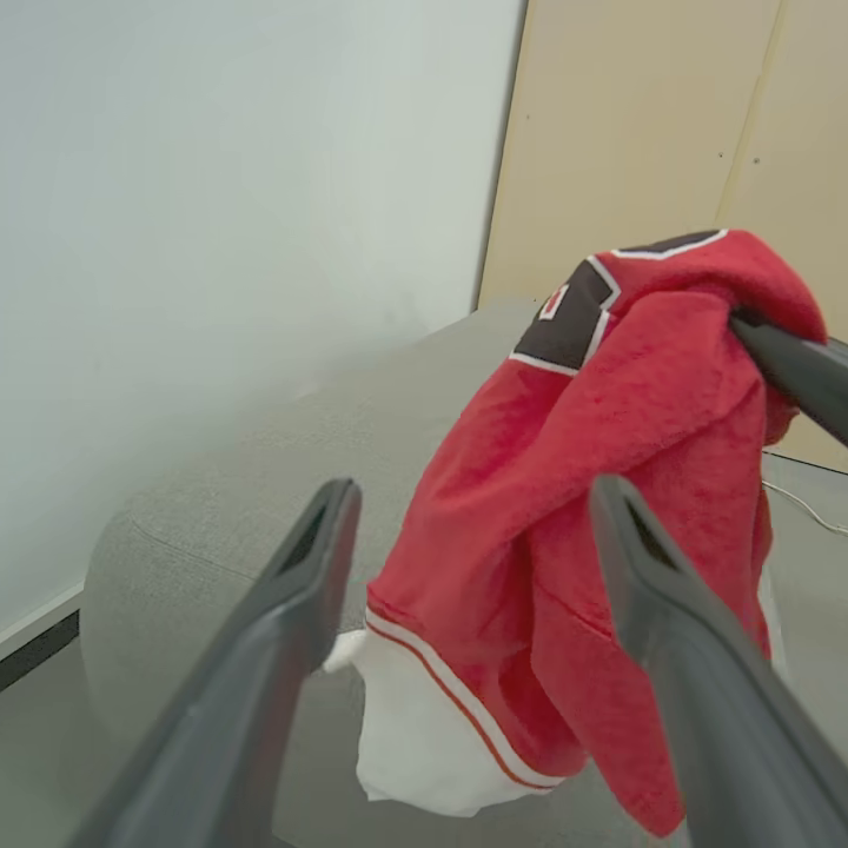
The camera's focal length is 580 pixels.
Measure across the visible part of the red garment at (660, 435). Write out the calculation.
True span ≈ 23.3 cm
Edges: (494, 759), (760, 242)
Apparent span = √((760 - 494)² + (759 - 242)²) = 581 px
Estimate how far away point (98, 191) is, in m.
0.57
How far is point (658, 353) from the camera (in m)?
0.17
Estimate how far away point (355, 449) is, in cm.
51.9
